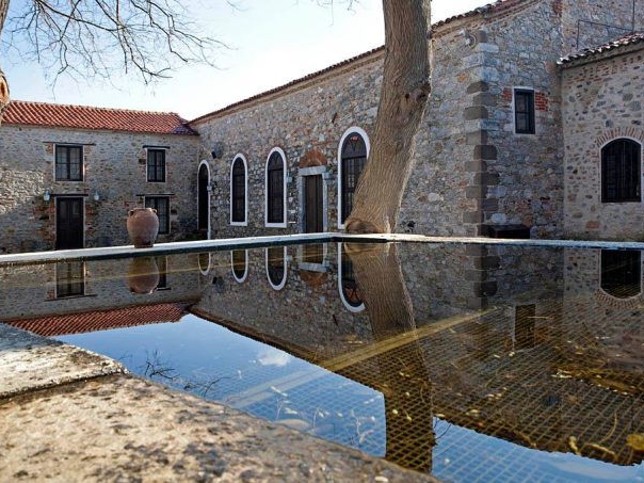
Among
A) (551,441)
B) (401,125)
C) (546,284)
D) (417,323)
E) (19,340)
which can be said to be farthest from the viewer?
(401,125)

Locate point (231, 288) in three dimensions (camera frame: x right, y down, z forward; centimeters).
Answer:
(-70, 36, 417)

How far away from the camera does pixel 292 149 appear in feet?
47.9

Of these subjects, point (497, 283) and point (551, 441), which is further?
point (497, 283)

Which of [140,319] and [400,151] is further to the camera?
[400,151]

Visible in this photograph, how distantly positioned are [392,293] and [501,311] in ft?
2.57

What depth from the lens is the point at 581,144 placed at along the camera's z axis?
10.6 m

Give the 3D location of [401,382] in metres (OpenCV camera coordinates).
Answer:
(0.28, 0.49, 1.89)

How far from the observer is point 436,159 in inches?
407

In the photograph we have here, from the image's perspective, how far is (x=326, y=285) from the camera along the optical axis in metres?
4.13

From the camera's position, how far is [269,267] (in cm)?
538

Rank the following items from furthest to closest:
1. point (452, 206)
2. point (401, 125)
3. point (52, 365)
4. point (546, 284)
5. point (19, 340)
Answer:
point (452, 206)
point (401, 125)
point (546, 284)
point (19, 340)
point (52, 365)

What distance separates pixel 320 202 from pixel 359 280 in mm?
9591

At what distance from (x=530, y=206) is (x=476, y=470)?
9770 millimetres

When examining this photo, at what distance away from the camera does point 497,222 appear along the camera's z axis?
31.9ft

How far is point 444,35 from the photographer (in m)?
10.2

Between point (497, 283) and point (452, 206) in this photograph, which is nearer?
point (497, 283)

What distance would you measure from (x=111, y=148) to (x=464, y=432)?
1919 cm

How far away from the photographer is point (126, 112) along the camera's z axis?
1984cm

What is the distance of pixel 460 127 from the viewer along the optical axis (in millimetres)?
9896

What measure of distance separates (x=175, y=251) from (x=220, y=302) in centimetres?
406

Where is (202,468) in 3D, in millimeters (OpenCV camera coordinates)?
(-253, 478, 1134)

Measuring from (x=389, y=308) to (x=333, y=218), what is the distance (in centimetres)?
981
